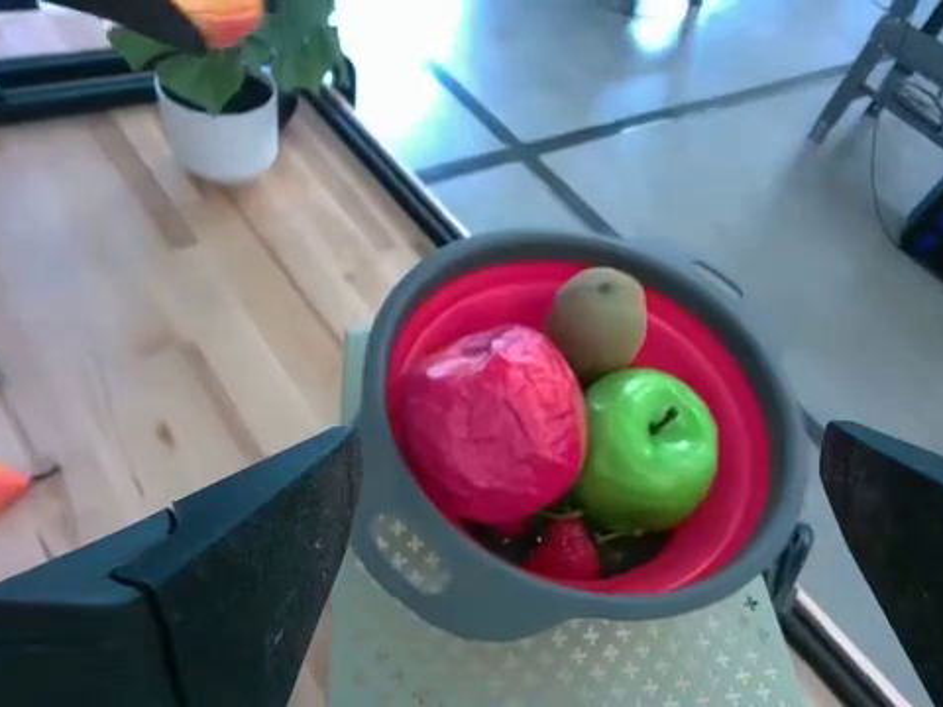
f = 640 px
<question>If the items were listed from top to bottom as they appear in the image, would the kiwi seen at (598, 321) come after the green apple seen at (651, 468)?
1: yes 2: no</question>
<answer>2</answer>
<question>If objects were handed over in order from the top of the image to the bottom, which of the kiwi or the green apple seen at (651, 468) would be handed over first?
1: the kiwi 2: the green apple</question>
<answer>1</answer>
